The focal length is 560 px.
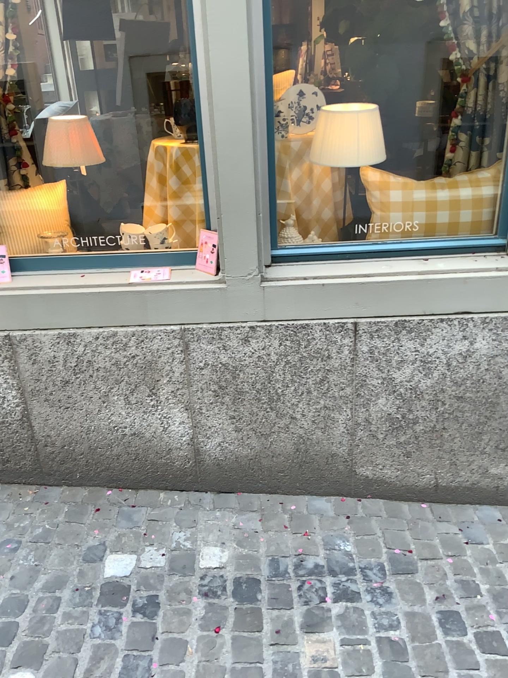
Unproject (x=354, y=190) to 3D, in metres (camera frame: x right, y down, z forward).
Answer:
(0.45, -0.62, 2.46)

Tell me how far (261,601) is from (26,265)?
1.44 metres

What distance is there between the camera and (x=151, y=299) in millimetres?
1986

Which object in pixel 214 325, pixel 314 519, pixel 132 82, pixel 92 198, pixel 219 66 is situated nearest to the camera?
pixel 219 66

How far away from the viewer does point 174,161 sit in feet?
7.32

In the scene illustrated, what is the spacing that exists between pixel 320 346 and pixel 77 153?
1.12m

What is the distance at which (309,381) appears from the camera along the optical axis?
208cm

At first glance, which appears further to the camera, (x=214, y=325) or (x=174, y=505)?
(x=174, y=505)

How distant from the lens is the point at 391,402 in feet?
6.95

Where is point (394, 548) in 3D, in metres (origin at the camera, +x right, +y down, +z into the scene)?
(0.51, 0.79, 2.04)

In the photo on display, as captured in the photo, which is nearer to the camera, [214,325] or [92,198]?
[214,325]

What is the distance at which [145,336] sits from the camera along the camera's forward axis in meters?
2.03

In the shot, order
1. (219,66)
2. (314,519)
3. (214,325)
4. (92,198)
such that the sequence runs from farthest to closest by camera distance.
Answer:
(92,198) → (314,519) → (214,325) → (219,66)

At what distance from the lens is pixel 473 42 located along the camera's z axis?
6.63 ft

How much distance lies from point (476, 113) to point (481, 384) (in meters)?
1.00

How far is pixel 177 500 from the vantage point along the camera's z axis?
2.22m

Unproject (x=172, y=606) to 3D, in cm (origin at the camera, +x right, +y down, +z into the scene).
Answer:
(-26, 87, 177)

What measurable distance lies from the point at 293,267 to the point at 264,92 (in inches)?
23.1

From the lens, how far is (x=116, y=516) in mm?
2121

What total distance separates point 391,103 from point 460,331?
4.98ft

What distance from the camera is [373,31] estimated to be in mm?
2986

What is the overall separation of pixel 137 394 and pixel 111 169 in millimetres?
1866
